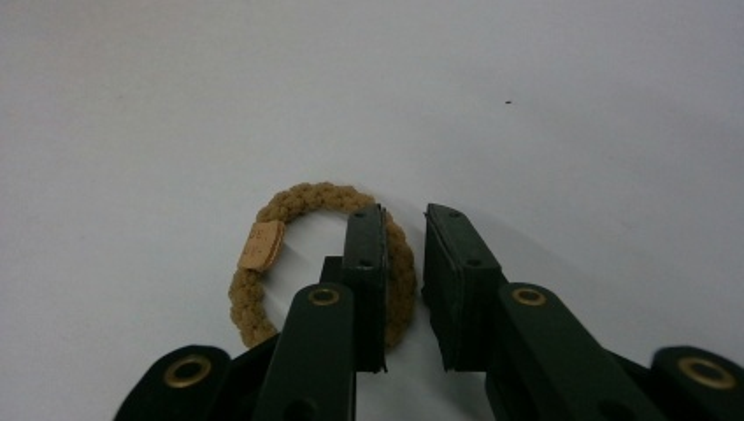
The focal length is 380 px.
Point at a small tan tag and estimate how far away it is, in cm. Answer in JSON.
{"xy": [262, 248], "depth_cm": 11.7}
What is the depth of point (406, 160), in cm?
13.1
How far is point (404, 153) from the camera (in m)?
0.132
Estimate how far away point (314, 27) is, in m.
0.161
